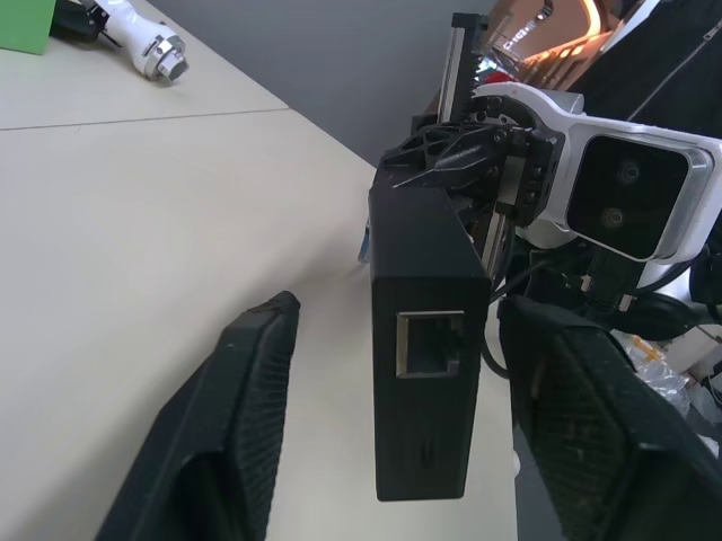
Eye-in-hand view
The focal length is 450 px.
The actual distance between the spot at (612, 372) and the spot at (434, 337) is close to 3.0 centimeters.
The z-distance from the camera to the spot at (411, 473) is 9.9 centimeters.
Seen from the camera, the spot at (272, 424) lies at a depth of 7.9 centimeters.
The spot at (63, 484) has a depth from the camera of 15.6 centimeters.
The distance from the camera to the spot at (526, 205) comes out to 16.1 centimeters.
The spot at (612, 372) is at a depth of 6.5 centimeters.
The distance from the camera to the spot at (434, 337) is 8.4 centimeters.
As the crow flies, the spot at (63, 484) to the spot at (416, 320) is 15.1 centimeters.
